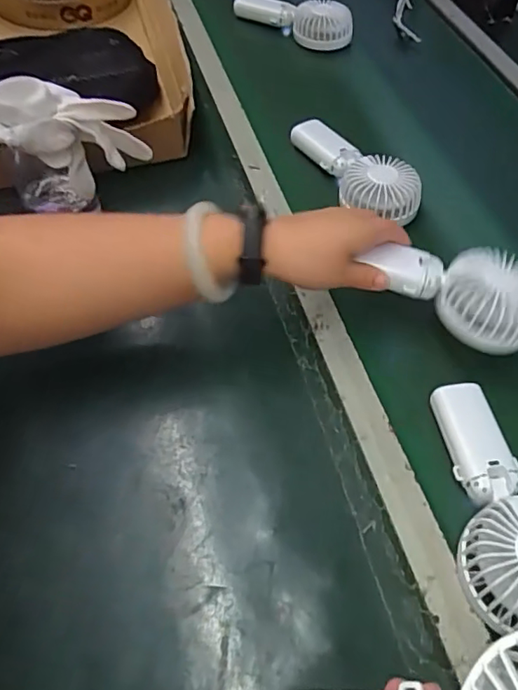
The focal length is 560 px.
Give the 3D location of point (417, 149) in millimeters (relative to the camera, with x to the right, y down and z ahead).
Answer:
(250, -309, 828)

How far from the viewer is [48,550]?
0.416m

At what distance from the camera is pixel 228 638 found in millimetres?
381

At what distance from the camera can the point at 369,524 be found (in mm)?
407

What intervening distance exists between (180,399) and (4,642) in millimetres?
186

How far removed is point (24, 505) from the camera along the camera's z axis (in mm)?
430

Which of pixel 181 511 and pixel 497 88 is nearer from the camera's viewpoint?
pixel 181 511

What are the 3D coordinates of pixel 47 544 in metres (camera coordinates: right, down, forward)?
(-0.138, 0.131, 0.418)

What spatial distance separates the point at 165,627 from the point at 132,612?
2.4 cm

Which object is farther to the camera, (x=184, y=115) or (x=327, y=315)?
(x=184, y=115)

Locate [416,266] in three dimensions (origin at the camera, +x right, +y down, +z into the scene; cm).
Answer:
(13.3, -6.7, 45.3)

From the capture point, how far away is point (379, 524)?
40.8cm

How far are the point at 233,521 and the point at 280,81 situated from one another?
33.30 inches

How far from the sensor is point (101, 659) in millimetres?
380

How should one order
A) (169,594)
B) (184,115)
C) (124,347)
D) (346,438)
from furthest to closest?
1. (184,115)
2. (124,347)
3. (346,438)
4. (169,594)

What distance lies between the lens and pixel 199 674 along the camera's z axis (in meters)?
0.371

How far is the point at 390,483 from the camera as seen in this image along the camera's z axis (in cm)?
43.1

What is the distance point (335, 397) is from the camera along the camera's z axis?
0.465 metres

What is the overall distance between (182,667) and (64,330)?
0.757 feet

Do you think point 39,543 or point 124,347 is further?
point 124,347

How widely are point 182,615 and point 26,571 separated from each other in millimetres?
107

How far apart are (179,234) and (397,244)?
0.602 ft

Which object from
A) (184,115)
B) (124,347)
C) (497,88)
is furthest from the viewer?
(497,88)
